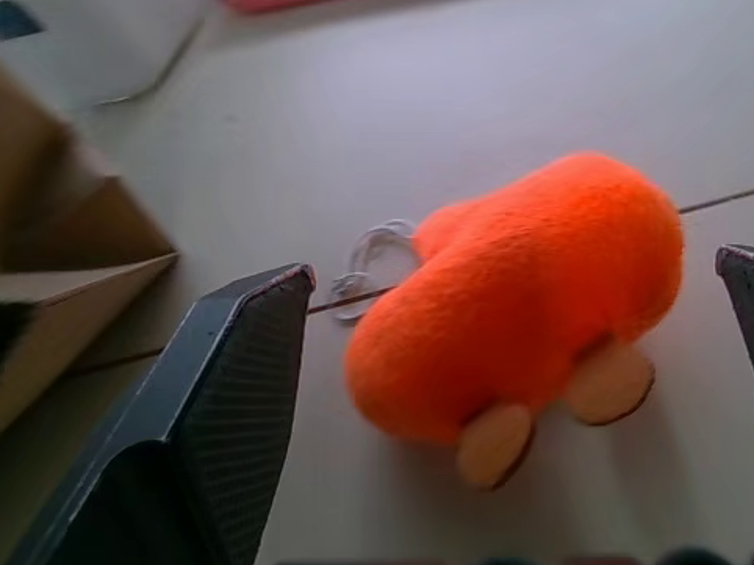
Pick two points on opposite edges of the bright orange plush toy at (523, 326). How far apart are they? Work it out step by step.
True size ≈ 8.5 cm
Opposite edges: (451, 444), (623, 164)
Apparent size = √((623 - 451)² + (444 - 164)²) = 329 px
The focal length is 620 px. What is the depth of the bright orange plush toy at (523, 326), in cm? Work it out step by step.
Distance from the camera = focal length × true size / apparent size = 620 × 8.5 / 329 = 16.0 cm
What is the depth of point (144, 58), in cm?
34.1
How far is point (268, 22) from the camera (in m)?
0.365
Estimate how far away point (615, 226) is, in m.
0.149
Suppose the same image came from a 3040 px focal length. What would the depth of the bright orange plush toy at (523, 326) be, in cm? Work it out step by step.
Distance from the camera = focal length × true size / apparent size = 3040 × 8.5 / 329 = 78.5 cm
